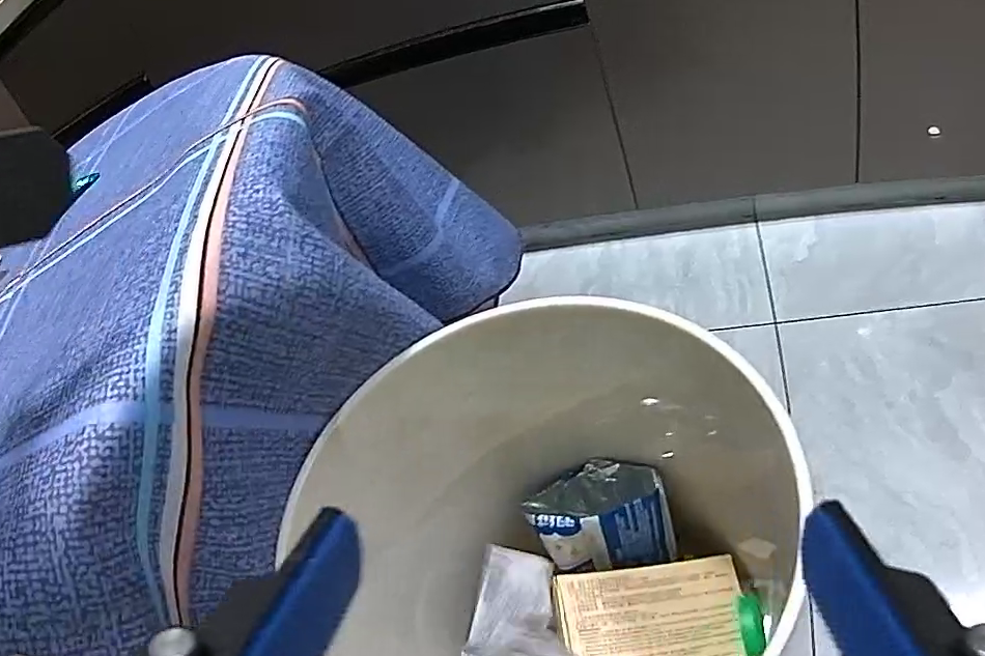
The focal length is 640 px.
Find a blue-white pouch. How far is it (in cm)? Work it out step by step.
Location: (602, 516)
Edge pixels: (528, 522), (669, 507)
Apparent size = sqrt((669 - 528)^2 + (522 - 507)^2) = 142 px
Real size: about 7.7 cm
Depth = focal length * real size / apparent size = 640 * 7.7 / 142 = 34.7 cm
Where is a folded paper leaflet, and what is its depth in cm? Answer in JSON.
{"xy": [649, 625], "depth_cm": 31.4}
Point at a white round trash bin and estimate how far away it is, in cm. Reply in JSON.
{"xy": [395, 397], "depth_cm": 26.8}
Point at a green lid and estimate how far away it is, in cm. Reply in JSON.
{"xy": [750, 624], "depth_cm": 31.7}
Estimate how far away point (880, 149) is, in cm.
82.1
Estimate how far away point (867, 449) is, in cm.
68.0
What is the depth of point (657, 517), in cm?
34.1
